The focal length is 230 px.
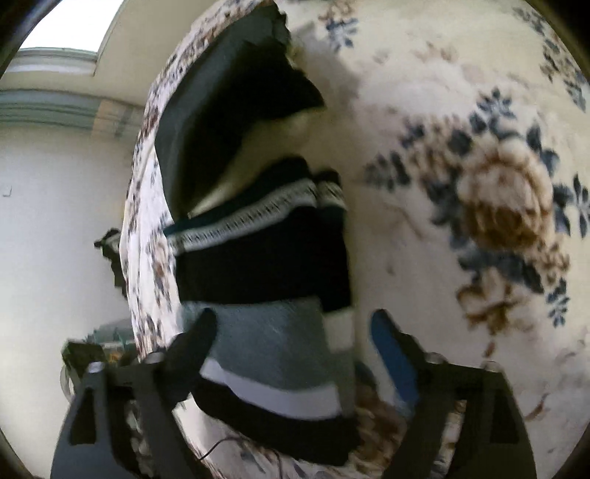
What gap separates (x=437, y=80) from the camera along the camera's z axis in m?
0.077

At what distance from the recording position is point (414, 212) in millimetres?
96

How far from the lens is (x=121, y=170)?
126.3cm

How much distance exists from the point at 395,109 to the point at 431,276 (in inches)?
3.48

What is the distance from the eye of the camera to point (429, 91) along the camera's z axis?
0.268ft

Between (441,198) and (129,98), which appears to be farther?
(129,98)

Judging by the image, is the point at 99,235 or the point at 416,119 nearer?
the point at 416,119

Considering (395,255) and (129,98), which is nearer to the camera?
(395,255)

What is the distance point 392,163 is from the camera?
4.00 inches

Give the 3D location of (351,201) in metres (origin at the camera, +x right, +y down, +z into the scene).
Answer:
(0.032, -0.025, 0.117)

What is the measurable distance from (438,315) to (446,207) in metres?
0.051

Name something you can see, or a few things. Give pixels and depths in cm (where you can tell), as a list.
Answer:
- folded striped sweater (266, 265)
- floral bed (461, 147): 7.8 cm

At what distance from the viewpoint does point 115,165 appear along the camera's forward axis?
48.02 inches

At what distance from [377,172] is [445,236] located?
1.87 inches

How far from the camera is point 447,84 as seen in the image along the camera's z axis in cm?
7.4

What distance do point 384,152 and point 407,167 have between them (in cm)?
1.5

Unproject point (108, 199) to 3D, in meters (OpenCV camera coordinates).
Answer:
(-1.316, -0.349, 1.201)

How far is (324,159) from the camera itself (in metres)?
0.127
